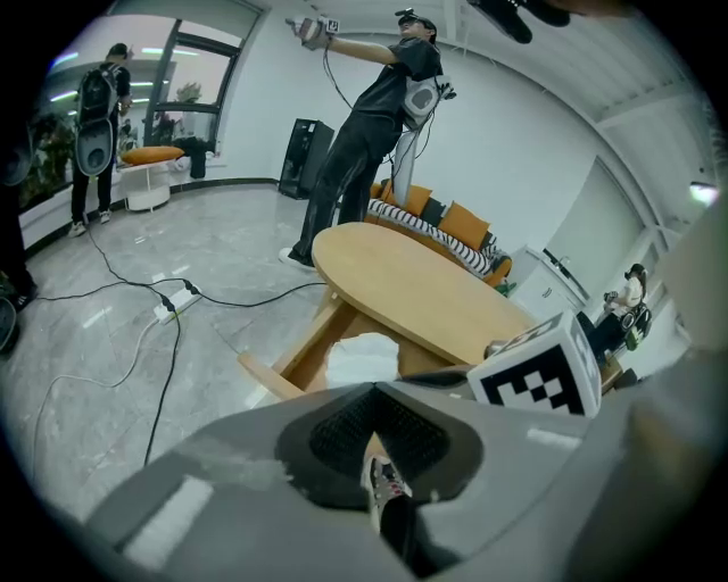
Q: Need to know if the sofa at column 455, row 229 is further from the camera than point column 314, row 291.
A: yes
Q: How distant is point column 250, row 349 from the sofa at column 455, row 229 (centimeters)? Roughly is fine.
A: 196cm
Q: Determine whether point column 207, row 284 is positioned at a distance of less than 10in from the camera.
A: no
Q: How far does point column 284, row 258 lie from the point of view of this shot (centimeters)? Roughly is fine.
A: 93cm
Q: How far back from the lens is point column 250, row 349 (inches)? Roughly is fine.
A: 20in
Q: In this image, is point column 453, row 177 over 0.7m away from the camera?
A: yes
